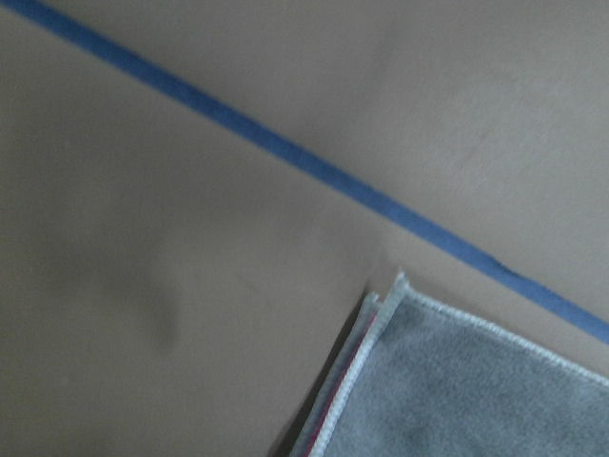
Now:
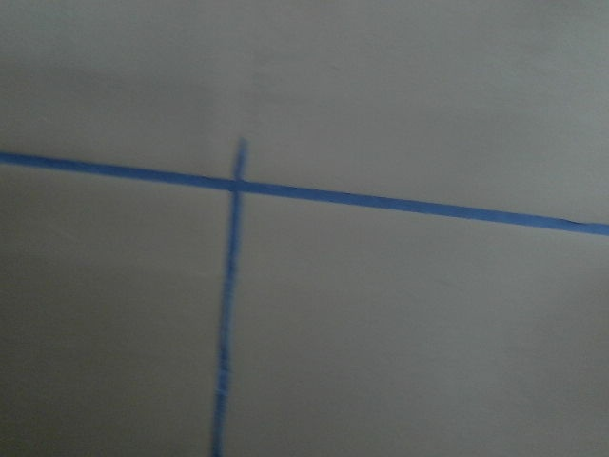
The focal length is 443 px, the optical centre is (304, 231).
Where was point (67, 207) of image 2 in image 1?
out of view
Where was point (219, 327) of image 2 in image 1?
out of view
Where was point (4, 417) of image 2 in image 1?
out of view
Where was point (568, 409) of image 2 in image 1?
out of view
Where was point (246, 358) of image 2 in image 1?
out of view
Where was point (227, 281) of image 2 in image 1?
out of view
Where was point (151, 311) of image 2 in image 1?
out of view
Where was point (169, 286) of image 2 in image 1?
out of view
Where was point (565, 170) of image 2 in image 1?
[567, 221]
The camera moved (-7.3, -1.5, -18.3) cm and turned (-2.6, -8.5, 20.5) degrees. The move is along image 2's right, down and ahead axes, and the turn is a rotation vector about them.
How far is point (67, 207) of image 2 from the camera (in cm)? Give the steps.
Same point in image 1: out of view, so can't triangulate
Estimated depth ≈ 37.9 cm
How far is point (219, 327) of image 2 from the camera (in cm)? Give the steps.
Same point in image 1: out of view, so can't triangulate
Estimated depth ≈ 38.4 cm
